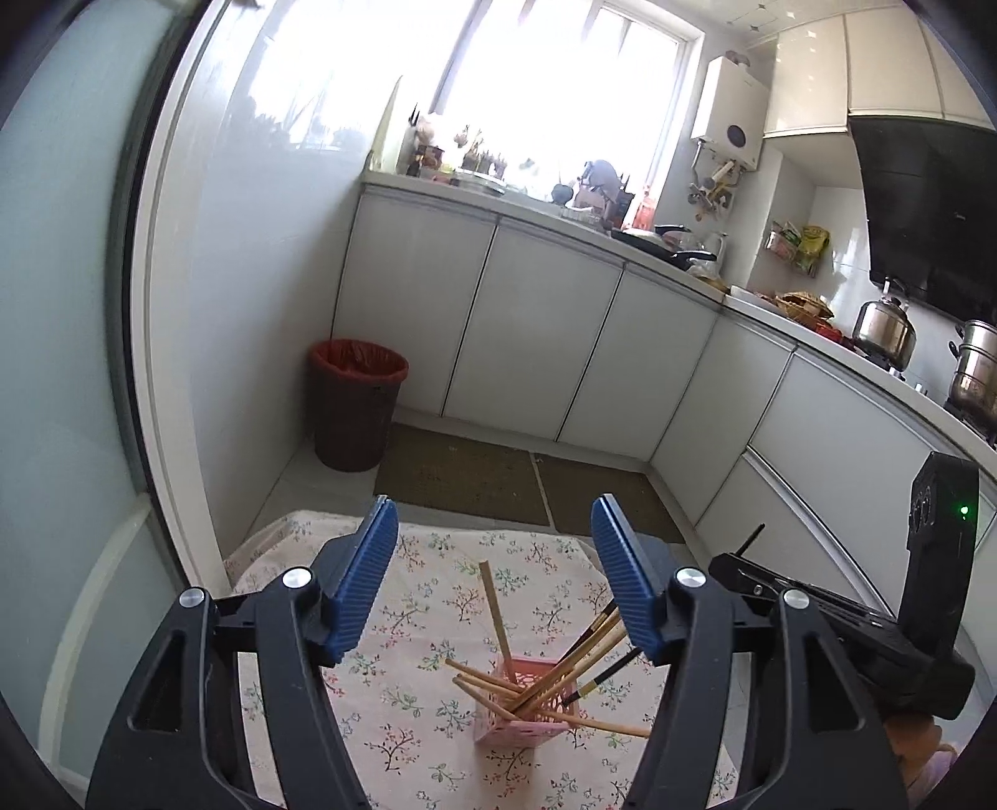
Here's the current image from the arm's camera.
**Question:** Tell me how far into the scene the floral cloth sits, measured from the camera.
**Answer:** 15.7 inches.

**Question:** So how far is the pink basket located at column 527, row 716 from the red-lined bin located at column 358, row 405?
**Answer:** 30.9 inches.

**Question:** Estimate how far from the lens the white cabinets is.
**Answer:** 44.8 inches.

